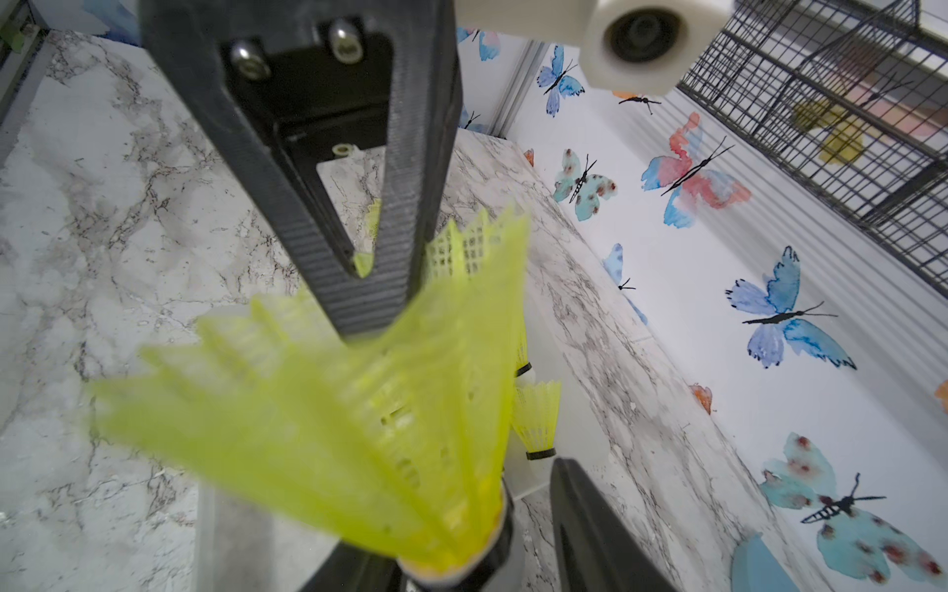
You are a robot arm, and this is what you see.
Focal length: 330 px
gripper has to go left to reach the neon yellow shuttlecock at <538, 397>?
no
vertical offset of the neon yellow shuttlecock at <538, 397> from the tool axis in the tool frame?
down 12.0 cm
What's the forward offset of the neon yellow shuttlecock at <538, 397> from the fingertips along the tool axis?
16.3 cm
